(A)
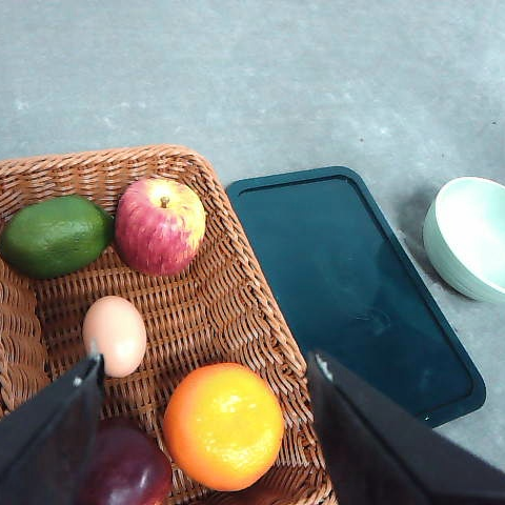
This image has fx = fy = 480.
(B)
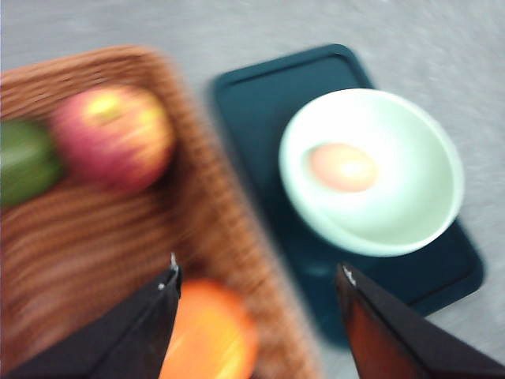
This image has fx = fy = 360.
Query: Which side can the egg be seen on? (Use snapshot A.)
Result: left
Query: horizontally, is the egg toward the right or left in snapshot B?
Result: right
